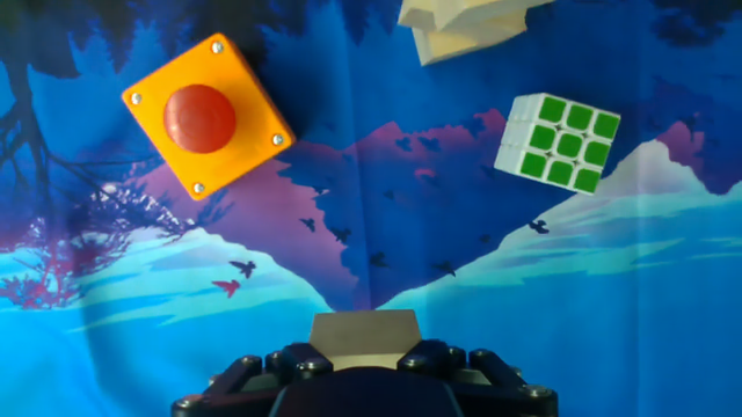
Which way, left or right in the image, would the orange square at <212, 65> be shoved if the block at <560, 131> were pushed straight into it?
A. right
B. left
B.
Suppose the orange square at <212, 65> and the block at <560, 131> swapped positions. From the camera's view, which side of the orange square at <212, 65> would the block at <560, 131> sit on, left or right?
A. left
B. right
A.
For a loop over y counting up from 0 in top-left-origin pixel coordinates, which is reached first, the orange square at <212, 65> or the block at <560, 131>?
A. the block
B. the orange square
B.
